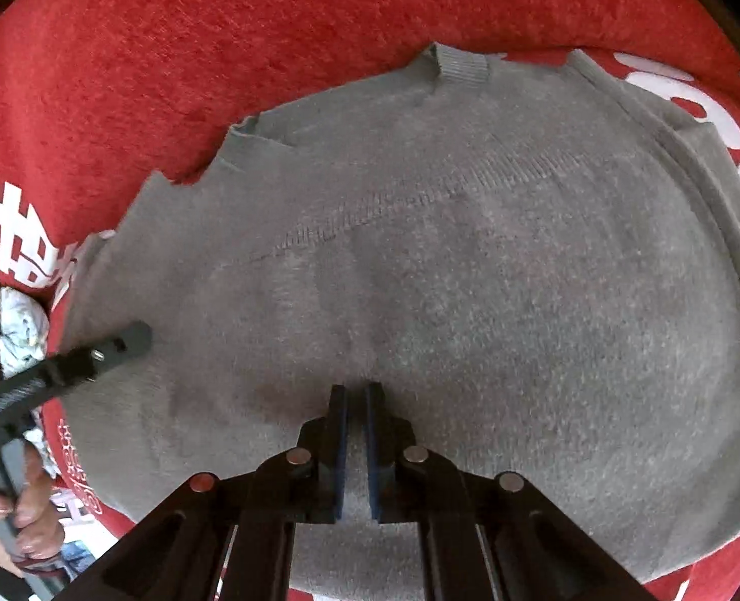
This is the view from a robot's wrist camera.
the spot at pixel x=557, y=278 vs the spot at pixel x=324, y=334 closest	The spot at pixel x=557, y=278.
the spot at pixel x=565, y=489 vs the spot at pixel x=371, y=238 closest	The spot at pixel x=565, y=489.
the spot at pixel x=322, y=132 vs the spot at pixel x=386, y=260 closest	The spot at pixel x=386, y=260.
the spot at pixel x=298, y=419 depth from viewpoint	0.119 m.
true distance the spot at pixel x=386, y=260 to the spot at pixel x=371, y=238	0.013 m.
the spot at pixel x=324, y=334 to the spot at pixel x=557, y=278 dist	0.093 m.
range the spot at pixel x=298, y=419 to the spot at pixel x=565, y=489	0.108 m.
